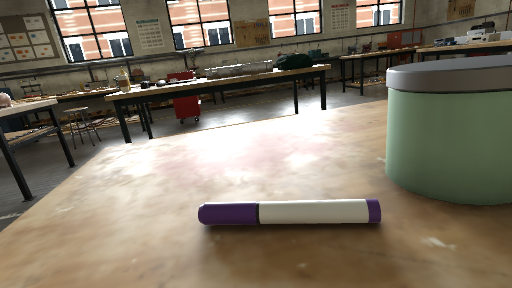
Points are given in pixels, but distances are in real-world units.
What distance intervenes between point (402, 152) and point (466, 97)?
0.06m

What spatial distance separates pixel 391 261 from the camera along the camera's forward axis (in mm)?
148

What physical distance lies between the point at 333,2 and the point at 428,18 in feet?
11.14

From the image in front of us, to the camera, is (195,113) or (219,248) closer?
(219,248)

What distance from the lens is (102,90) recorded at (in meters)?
4.39

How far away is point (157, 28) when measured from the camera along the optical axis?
22.264 feet

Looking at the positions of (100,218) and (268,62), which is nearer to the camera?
(100,218)

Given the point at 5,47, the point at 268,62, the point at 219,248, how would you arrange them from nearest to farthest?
the point at 219,248, the point at 268,62, the point at 5,47

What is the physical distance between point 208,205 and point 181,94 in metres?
2.35

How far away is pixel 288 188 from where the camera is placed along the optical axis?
0.24 metres

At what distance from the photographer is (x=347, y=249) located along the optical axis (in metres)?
0.16

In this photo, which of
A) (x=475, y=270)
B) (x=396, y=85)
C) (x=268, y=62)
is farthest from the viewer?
(x=268, y=62)

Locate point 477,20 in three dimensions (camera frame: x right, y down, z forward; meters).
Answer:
(6.017, -3.355, 6.798)

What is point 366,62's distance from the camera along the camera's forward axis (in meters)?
8.27

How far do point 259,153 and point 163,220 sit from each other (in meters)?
0.16

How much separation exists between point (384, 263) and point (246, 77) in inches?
94.19

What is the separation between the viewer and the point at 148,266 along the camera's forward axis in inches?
6.63

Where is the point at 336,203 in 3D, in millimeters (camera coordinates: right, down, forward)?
(58, 43, 182)

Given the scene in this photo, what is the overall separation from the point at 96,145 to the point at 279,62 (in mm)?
3401

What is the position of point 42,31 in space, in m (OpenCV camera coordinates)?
(-5.366, -2.827, 6.289)

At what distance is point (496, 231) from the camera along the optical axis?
0.523 feet

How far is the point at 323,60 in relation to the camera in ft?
23.55

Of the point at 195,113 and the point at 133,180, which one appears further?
the point at 195,113
